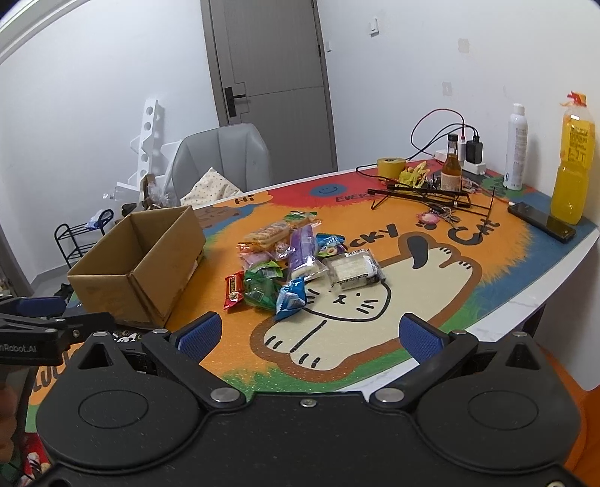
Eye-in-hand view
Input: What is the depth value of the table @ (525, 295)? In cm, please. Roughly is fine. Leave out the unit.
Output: 30
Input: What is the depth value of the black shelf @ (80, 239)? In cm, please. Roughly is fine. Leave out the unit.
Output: 189
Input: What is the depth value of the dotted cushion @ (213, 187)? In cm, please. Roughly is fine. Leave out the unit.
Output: 121
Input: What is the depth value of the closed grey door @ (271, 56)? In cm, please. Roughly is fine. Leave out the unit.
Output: 174
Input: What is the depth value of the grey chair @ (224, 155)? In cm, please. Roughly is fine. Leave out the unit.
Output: 124
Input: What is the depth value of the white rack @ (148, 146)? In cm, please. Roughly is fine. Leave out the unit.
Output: 170
